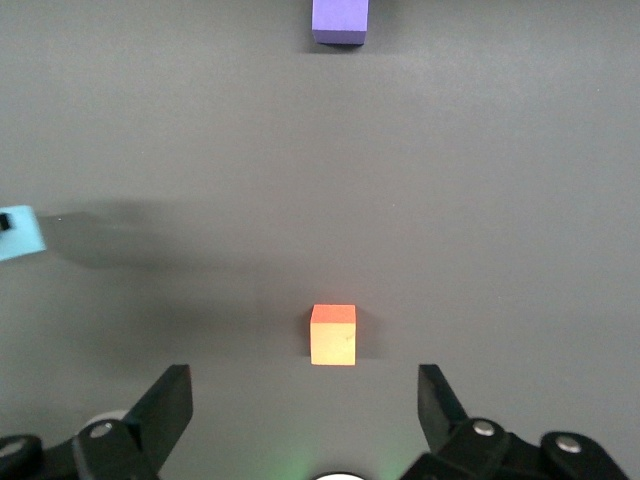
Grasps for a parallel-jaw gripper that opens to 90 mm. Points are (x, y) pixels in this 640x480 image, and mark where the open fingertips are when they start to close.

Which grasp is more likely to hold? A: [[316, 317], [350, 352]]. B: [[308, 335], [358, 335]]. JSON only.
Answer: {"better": "B", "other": "too_narrow"}

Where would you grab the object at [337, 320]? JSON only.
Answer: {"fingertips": [[306, 332], [361, 333]]}

